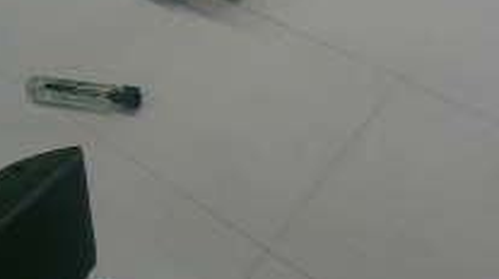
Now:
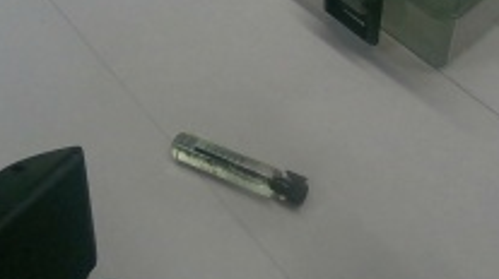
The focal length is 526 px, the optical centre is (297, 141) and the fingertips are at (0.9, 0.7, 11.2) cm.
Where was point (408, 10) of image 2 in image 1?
out of view
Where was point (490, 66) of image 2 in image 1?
out of view
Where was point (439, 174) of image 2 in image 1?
[242, 69]
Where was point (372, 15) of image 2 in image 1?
out of view
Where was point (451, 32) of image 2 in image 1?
out of view
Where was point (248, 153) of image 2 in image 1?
[88, 79]
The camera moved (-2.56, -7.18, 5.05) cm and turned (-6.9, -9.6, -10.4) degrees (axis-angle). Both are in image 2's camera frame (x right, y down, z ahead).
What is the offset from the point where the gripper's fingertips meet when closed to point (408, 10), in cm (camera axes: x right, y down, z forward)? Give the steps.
Same point in image 1: out of view, so can't triangulate
Depth by eye ≈ 18.0 cm
Right of the camera = (x − centre x) × depth ÷ focal length = (408 − 297) × 18.0 ÷ 526 = 3.8 cm
Down from the camera = (y − centre y) × depth ÷ focal length = (10 − 141) × 18.0 ÷ 526 = -4.5 cm
Offset = (right, down, depth) − fingertips = (3.8, -4.5, 18.0) − (0.9, 0.7, 11.2) = (2.9, -5.2, 6.8) cm
Between the fingers? no
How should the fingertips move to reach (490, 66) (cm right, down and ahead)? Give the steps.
Same point in image 1: out of view, so can't triangulate
Depth by eye ≈ 19.5 cm
Right of the camera = (x − centre x) × depth ÷ focal length = (490 − 297) × 19.5 ÷ 526 = 7.2 cm
Down from the camera = (y − centre y) × depth ÷ focal length = (66 − 141) × 19.5 ÷ 526 = -2.8 cm
Offset = (right, down, depth) − fingertips = (7.2, -2.8, 19.5) − (0.9, 0.7, 11.2) = (6.3, -3.5, 8.3) cm
Between the fingers? no
